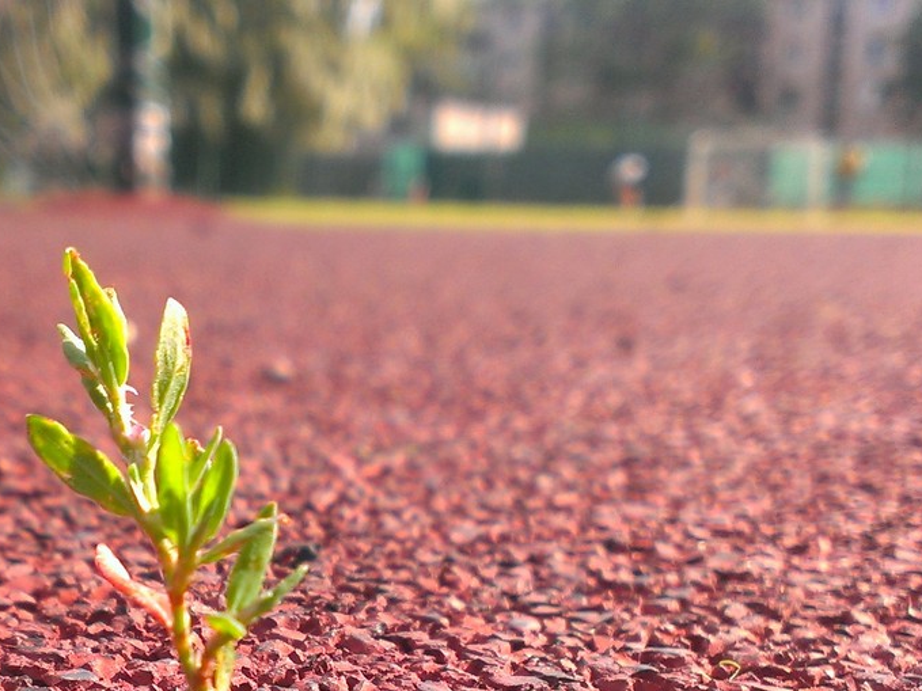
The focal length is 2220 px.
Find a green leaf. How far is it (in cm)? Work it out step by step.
Location: (98, 321)
Endpoints: (69, 249), (122, 383)
Size in pixels = √((122 - 69)² + (383 - 249)²) = 144 px
Physical size ≈ 1.1 cm
Depth = focal length · physical size / size in pixels = 2220 · 1.1 / 144 = 17.0 cm
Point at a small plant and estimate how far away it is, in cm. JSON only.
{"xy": [173, 524], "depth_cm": 17.5}
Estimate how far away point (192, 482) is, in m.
0.177
